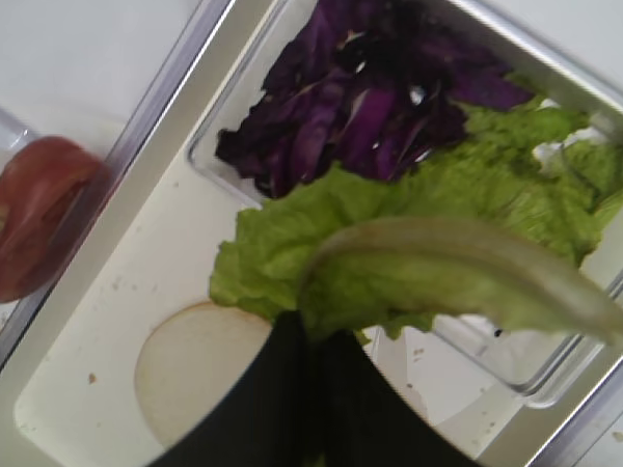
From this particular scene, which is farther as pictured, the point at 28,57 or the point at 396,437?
the point at 28,57

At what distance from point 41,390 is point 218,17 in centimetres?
24.8

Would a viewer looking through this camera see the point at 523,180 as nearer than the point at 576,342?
Yes

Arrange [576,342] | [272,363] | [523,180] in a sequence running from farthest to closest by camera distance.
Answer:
[576,342] > [523,180] > [272,363]

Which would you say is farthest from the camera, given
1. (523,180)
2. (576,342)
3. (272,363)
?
(576,342)

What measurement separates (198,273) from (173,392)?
69 mm

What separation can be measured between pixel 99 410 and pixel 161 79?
0.202 m

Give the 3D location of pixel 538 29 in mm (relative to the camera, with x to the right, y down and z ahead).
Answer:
(114, -102, 252)

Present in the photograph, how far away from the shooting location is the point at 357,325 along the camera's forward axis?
0.110 metres

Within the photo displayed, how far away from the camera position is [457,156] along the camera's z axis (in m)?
0.246

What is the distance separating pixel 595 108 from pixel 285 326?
201 mm

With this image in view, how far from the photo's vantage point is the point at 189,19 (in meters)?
0.272

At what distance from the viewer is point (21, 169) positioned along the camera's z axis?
243 millimetres

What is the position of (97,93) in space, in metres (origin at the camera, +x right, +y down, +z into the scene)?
(-0.121, -0.079, 0.286)

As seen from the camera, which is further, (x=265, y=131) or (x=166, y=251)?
(x=166, y=251)

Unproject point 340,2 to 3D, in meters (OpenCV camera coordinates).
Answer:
(0.014, -0.113, 0.245)

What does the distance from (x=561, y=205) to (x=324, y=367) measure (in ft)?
0.623

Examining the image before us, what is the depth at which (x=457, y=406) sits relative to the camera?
0.286m

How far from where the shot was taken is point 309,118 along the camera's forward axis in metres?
0.253

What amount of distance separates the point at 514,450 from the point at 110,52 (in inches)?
12.07

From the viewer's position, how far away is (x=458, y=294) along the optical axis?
0.348ft

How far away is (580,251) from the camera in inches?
9.53

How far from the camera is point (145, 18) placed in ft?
0.907
